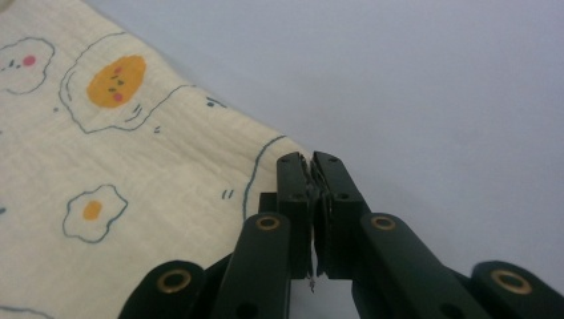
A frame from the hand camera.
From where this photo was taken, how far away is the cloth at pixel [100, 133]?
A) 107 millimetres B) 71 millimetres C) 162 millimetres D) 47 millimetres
C) 162 millimetres

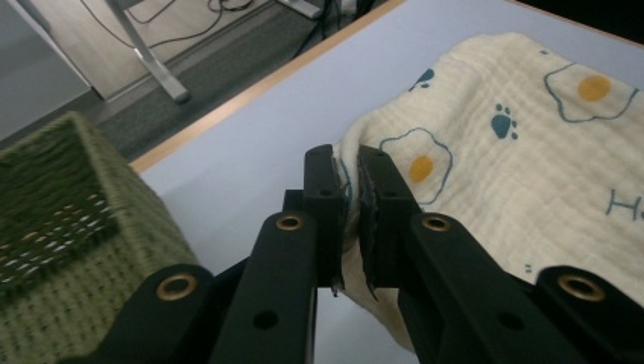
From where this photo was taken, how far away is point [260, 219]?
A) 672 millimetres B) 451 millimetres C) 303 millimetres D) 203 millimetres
C) 303 millimetres

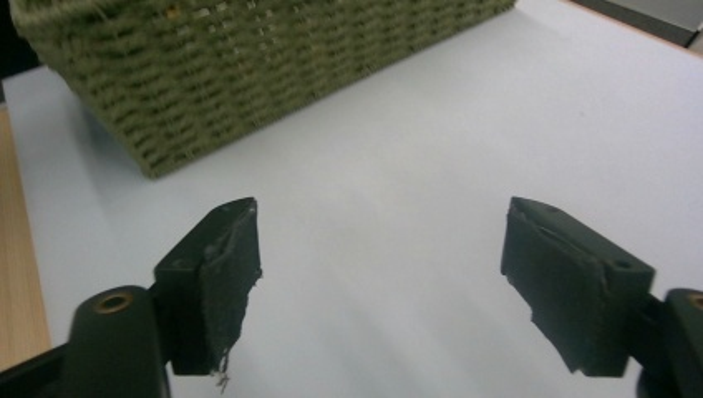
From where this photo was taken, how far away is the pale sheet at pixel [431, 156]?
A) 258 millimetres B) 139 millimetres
A) 258 millimetres

